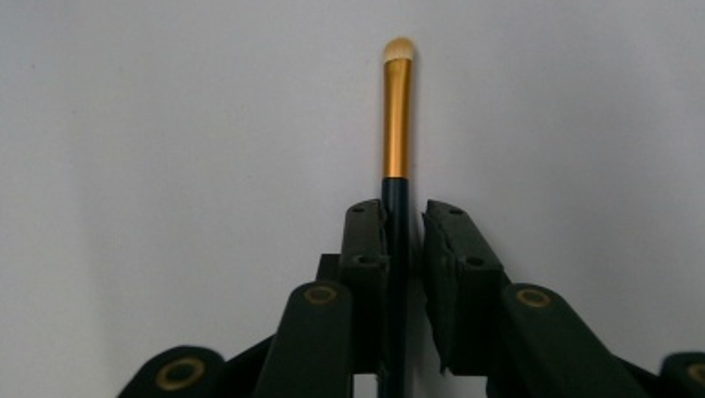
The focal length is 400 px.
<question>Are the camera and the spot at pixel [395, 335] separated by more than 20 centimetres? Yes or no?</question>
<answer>No.</answer>
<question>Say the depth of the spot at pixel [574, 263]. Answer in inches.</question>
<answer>Approx. 4.1 inches.</answer>
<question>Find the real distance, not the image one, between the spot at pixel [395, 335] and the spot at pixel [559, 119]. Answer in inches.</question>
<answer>Approx. 3.0 inches.</answer>
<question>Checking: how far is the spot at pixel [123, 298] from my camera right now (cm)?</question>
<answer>Approx. 11.7 centimetres.</answer>
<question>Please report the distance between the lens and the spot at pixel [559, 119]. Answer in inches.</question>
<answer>Approx. 4.4 inches.</answer>
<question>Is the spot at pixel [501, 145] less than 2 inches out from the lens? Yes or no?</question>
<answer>No.</answer>
